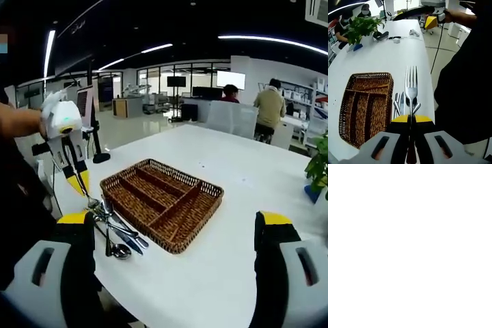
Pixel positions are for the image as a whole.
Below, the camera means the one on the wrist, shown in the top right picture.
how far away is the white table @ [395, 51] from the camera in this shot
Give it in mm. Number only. 465
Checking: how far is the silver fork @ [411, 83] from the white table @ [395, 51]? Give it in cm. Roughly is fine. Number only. 41
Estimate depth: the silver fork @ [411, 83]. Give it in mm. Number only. 140
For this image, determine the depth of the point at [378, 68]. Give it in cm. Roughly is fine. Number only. 38
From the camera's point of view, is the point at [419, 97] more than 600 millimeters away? no
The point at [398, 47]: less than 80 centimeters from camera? yes
